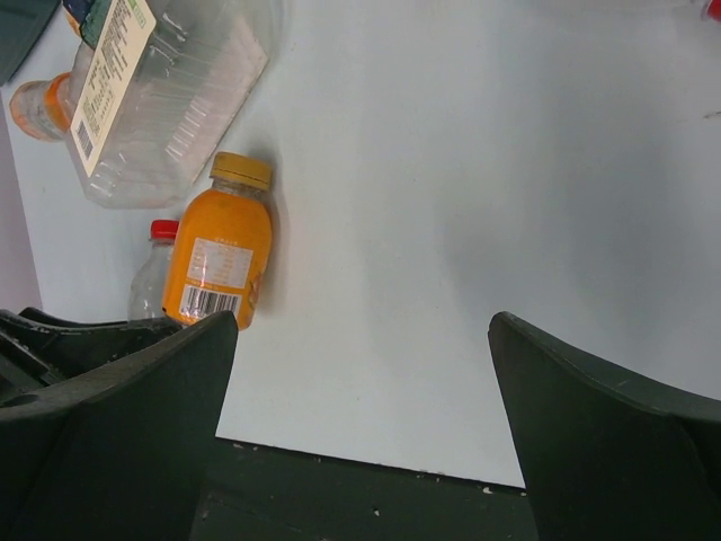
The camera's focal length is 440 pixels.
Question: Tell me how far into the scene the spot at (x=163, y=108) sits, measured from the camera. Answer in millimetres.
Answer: I'd say 292 mm.

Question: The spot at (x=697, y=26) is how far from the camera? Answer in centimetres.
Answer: Looks like 16.5 cm.

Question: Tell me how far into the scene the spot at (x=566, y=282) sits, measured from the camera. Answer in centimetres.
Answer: Depth: 20.5 cm.

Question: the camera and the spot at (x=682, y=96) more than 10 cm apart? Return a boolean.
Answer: true

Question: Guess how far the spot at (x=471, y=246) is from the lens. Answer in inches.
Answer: Somewhere near 9.1 in.

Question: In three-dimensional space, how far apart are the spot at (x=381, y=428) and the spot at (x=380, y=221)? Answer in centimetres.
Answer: That's roughly 13.4 cm.

